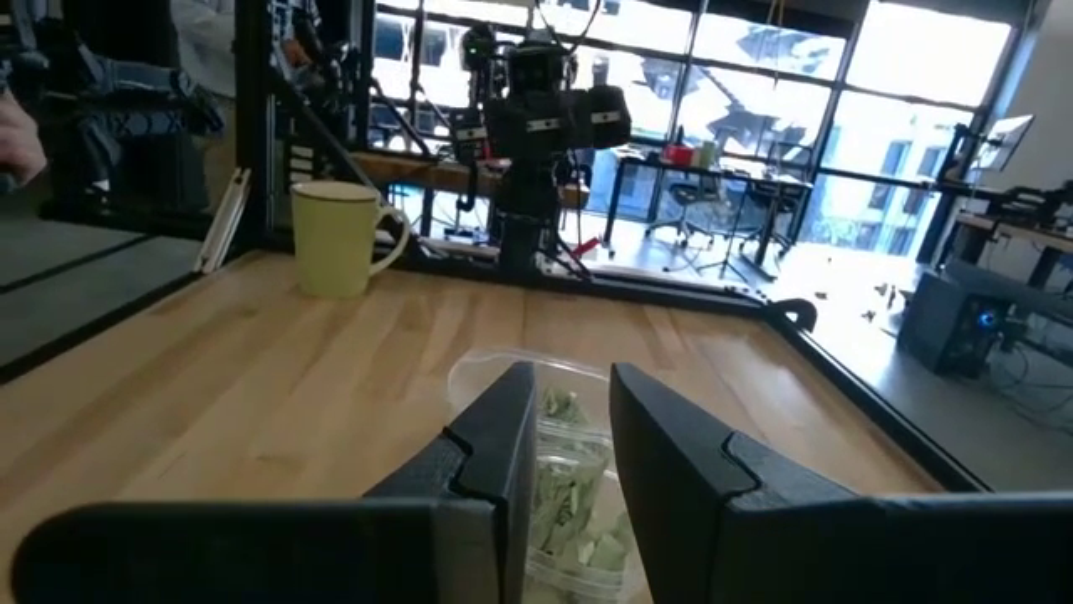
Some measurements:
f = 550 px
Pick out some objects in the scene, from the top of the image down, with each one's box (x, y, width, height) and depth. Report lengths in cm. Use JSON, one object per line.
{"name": "computer monitor", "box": [972, 116, 62, 55], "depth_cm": 350.2}
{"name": "office chair", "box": [644, 138, 87, 110], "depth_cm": 433.1}
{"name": "office chair", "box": [739, 143, 74, 115], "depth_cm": 431.2}
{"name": "red box", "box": [662, 144, 32, 22], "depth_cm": 396.4}
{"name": "black desk", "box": [604, 154, 207, 125], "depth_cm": 427.9}
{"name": "yellow mug", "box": [292, 181, 119, 116], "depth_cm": 58.1}
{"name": "black computer tower", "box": [897, 272, 114, 106], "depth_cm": 300.4}
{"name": "clear plastic container", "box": [448, 347, 162, 89], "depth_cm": 43.4}

